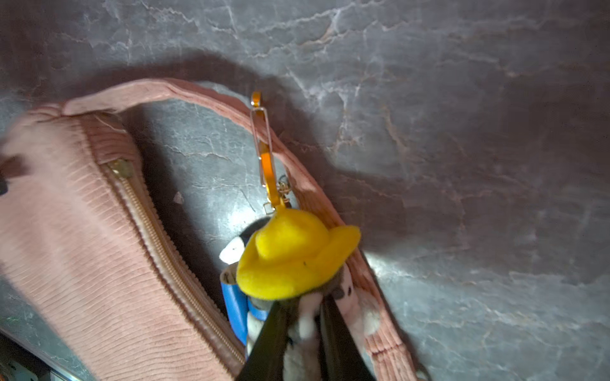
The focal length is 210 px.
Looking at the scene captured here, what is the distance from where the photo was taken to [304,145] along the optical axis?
114 millimetres

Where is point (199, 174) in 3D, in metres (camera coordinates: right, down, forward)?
(-0.064, -0.007, 0.135)

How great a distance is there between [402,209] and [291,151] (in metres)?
0.064

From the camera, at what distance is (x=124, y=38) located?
5.05 inches

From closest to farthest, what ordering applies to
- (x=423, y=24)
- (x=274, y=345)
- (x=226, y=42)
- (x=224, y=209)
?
(x=274, y=345)
(x=423, y=24)
(x=226, y=42)
(x=224, y=209)

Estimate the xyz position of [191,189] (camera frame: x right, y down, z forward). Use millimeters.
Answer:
(-71, 2, 139)

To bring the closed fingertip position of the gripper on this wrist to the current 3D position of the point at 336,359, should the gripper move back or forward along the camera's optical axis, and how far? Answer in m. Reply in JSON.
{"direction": "back", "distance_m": 0.030}

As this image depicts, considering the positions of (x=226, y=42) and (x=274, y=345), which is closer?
(x=274, y=345)

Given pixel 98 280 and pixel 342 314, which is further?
pixel 98 280

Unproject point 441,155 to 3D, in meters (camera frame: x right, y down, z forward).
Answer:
(0.065, -0.014, 0.099)

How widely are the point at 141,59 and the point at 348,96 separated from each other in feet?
0.410

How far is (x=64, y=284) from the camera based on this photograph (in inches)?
5.92

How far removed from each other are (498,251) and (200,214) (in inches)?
6.54

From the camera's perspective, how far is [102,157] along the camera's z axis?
0.110 meters

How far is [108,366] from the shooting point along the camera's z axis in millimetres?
163

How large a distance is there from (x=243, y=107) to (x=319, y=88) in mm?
40

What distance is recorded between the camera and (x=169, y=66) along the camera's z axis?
12.4 cm

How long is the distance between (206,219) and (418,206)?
0.127 meters

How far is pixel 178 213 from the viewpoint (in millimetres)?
147

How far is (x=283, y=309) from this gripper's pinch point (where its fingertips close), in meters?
0.017

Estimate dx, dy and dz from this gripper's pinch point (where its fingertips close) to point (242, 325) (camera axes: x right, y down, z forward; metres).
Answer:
(-0.030, 0.014, 0.011)

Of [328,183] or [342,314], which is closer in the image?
[342,314]

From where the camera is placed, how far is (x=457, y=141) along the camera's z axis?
9.6 cm

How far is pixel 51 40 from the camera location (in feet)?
0.470

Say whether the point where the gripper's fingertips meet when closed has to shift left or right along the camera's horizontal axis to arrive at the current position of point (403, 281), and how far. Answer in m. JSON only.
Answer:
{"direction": "right", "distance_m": 0.055}

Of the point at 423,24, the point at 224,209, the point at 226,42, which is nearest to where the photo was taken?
the point at 423,24

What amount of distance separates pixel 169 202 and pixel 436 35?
6.77 inches
